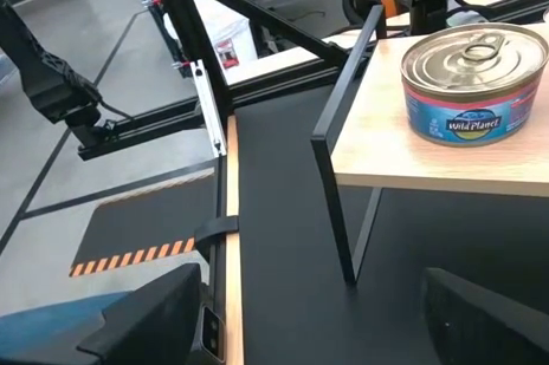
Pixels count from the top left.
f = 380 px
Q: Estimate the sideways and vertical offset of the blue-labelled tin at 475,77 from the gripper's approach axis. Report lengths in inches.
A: 4.3 inches right / 2.1 inches up.
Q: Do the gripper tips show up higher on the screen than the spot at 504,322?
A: Yes.
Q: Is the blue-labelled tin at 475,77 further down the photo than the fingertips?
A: No.
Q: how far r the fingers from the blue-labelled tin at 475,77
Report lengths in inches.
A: Approximately 7.6 inches.
